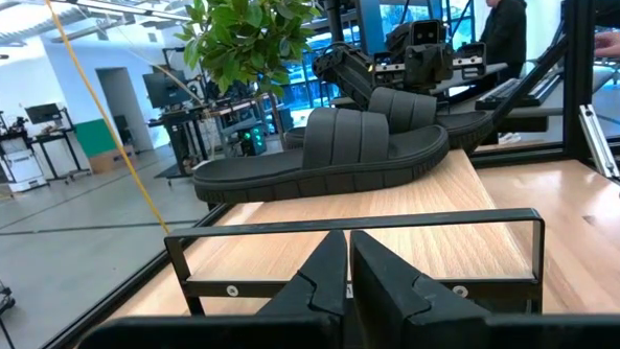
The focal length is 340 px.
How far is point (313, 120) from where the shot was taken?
0.318m

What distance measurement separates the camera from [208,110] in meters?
4.233

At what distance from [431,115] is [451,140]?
0.038 meters

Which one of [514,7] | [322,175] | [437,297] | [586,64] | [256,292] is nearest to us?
[437,297]

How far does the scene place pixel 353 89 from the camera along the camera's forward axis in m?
0.800

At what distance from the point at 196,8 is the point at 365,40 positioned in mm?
722

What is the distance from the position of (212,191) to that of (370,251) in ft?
0.940

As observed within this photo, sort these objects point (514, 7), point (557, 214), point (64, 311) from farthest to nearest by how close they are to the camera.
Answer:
point (514, 7) → point (64, 311) → point (557, 214)

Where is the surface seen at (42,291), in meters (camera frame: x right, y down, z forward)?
(-1.935, 0.843, 2.427)

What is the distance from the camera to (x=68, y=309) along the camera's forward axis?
213.3cm

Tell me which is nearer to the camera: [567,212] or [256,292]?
[256,292]

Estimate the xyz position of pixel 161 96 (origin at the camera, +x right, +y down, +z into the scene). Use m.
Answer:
(-1.845, -0.967, 4.239)

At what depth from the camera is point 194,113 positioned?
13.918ft

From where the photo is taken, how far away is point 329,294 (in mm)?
64

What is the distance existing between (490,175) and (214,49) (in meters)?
0.572

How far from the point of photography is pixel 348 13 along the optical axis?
1.260 metres

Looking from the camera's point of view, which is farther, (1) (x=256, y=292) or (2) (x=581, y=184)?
(2) (x=581, y=184)

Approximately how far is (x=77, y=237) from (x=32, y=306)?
1.181 meters

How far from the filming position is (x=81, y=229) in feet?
11.625

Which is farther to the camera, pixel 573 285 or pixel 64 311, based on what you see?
pixel 64 311

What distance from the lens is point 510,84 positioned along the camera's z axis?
1115 millimetres

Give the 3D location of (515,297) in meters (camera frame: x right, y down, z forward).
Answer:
(0.104, 0.062, 0.167)

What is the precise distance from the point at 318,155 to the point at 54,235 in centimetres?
420.6
